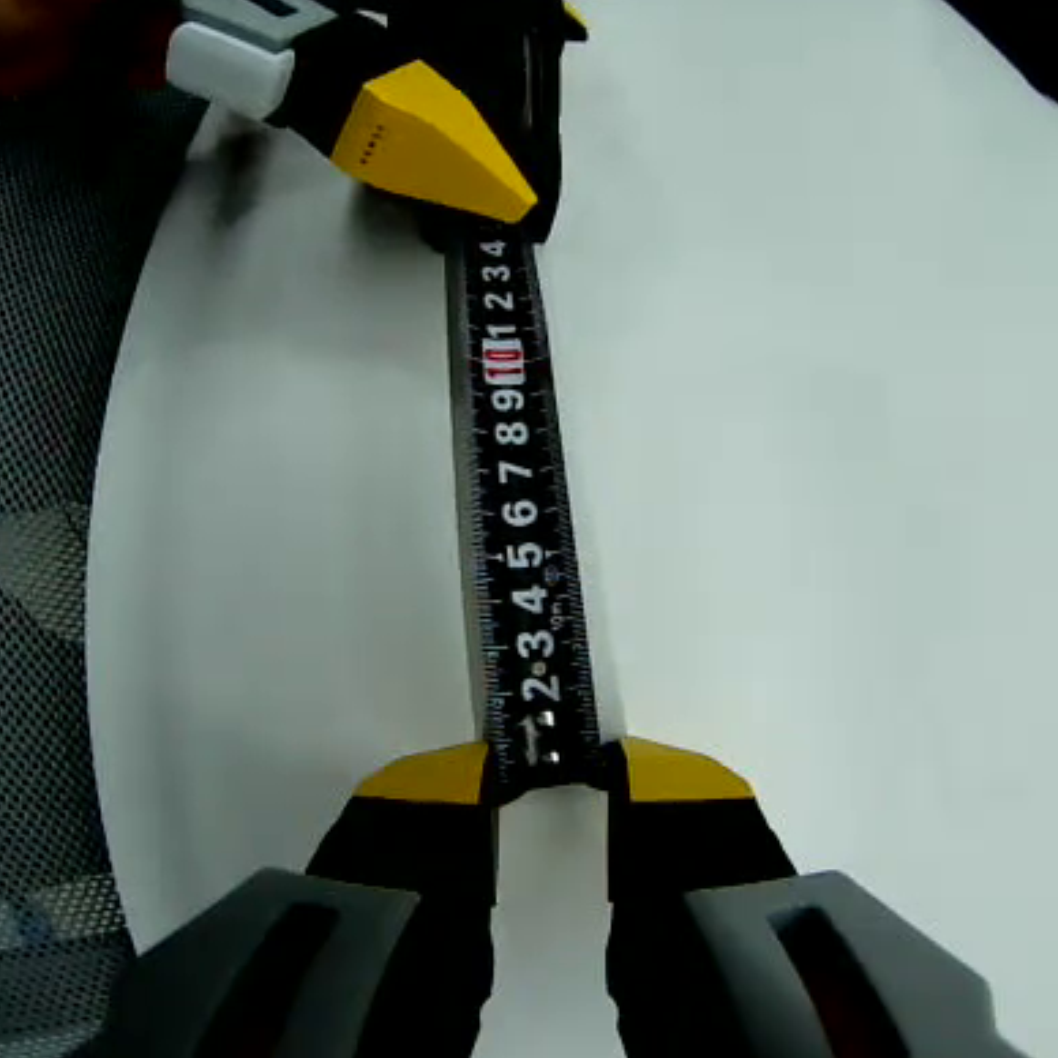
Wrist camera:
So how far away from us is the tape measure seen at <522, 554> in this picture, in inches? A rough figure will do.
The camera is 5 inches from the tape measure seen at <522, 554>.
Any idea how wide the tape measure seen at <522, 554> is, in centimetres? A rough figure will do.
About 2 centimetres.
